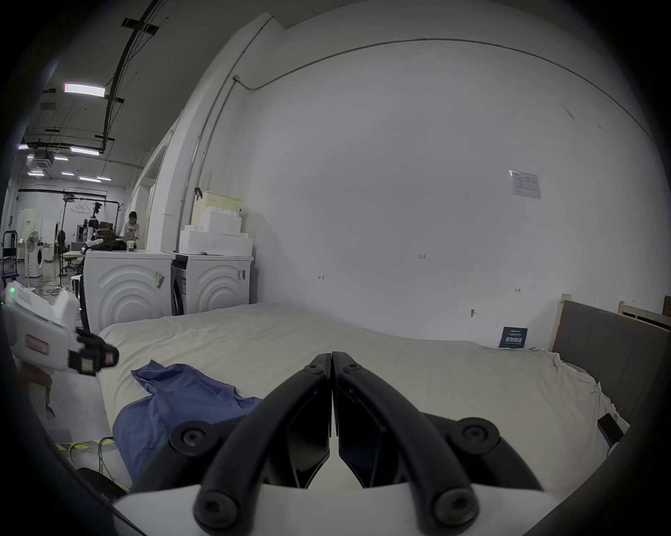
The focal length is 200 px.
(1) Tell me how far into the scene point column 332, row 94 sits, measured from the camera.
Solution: Approx. 1.33 m
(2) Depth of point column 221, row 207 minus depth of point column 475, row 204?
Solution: Approx. 0.48 m
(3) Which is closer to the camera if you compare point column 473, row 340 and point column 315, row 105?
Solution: Point column 473, row 340
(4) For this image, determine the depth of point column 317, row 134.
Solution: Approx. 1.39 m
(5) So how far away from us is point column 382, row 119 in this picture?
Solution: Approx. 1.15 m
